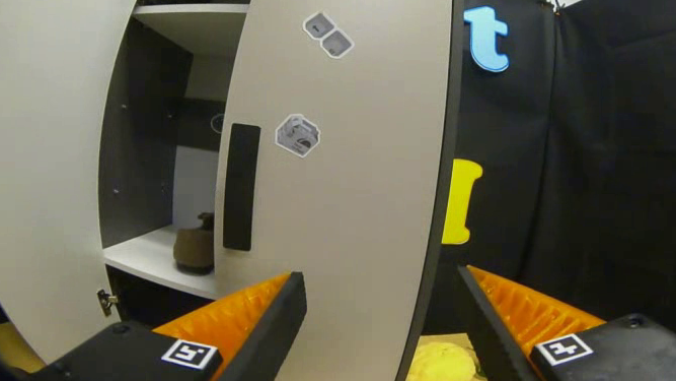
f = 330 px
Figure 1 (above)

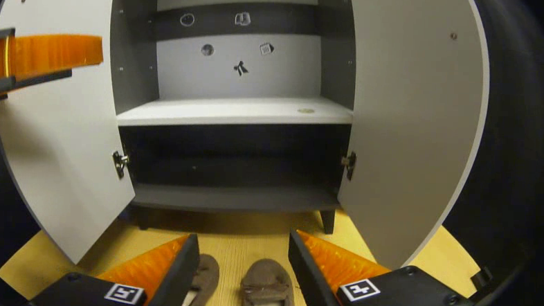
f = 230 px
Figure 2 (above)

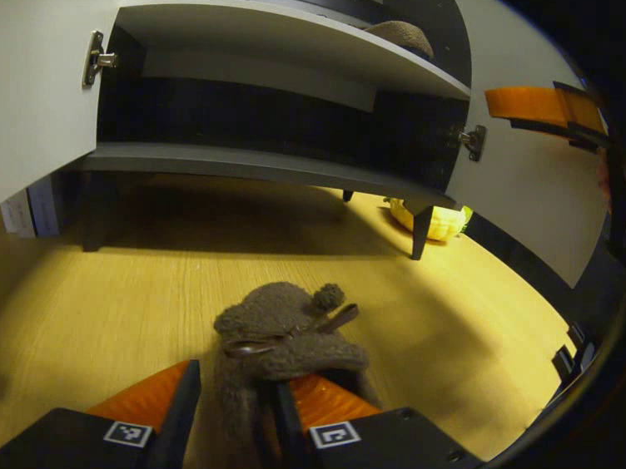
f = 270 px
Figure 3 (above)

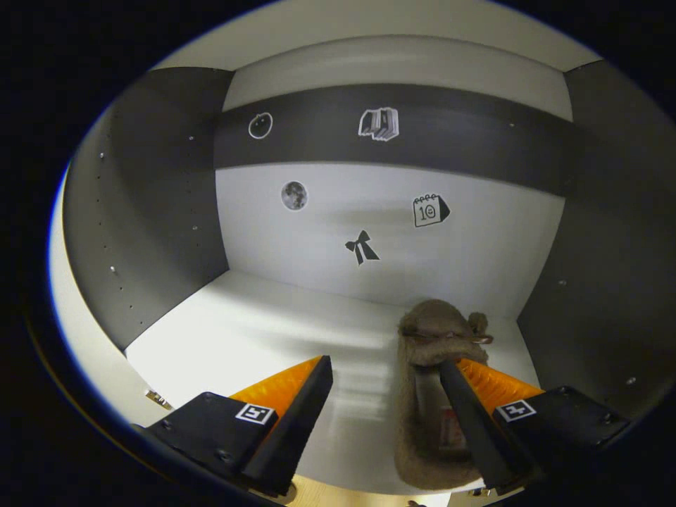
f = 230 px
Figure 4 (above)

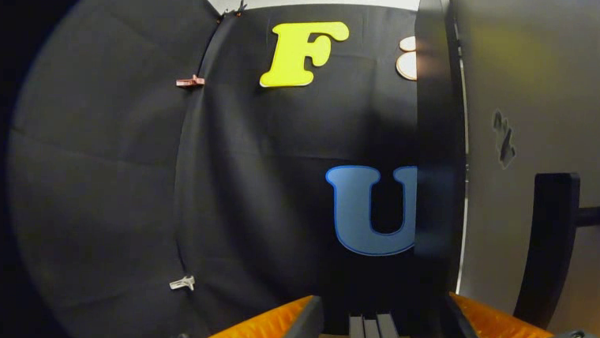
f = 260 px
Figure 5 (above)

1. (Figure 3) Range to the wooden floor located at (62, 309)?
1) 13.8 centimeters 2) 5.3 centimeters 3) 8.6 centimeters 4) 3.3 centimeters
1)
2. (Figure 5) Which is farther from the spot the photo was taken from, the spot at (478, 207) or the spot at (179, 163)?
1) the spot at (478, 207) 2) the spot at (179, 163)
2)
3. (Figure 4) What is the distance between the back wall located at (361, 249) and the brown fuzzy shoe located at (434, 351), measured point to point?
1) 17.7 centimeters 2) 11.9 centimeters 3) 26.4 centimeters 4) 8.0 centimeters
1)
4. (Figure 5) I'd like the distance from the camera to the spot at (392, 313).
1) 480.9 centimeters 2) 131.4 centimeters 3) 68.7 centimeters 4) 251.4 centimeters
3)
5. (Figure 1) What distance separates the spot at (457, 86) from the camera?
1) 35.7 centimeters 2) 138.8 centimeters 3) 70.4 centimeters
1)
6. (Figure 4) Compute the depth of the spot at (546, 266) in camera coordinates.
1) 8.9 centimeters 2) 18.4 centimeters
2)
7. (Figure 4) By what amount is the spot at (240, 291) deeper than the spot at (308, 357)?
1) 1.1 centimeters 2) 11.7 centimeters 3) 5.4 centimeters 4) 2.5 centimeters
2)
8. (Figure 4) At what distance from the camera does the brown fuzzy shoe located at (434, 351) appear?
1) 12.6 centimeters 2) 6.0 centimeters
1)
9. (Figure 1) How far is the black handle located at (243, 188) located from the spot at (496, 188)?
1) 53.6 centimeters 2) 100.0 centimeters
2)
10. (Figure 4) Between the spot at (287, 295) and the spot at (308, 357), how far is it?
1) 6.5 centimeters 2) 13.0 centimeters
2)
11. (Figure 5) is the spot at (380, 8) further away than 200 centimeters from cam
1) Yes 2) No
2)
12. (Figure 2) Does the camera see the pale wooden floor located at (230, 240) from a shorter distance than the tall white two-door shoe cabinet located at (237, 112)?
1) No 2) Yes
1)
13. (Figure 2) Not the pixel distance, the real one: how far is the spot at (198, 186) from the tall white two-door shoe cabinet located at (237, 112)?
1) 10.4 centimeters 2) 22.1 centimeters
2)
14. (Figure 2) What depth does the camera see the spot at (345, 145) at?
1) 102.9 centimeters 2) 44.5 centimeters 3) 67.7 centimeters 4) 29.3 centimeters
2)
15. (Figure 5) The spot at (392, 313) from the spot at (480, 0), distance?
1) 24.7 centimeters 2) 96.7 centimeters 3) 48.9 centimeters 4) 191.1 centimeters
2)
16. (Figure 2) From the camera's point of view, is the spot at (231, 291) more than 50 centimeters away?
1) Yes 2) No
2)
